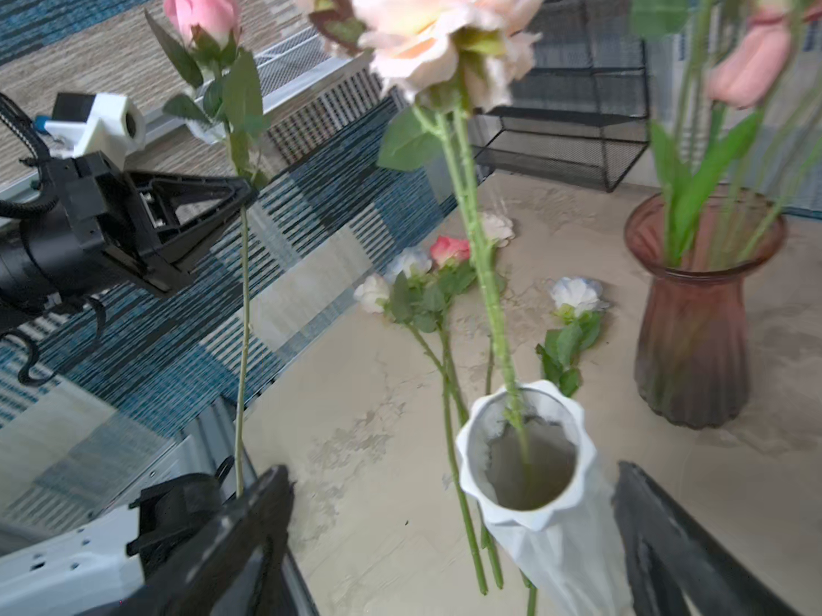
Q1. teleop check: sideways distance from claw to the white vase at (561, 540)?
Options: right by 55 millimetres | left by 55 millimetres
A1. right by 55 millimetres

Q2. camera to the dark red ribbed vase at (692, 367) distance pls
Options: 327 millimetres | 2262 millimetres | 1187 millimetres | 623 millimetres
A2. 327 millimetres

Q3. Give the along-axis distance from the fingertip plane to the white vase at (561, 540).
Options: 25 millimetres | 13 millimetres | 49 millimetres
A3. 49 millimetres

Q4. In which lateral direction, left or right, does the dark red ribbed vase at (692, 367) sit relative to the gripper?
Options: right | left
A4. right

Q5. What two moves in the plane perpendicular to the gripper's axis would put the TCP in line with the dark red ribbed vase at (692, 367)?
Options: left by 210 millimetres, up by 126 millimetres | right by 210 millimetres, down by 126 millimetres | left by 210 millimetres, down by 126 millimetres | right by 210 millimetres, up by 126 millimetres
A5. right by 210 millimetres, down by 126 millimetres

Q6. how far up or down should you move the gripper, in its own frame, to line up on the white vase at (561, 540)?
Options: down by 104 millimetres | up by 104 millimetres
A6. down by 104 millimetres

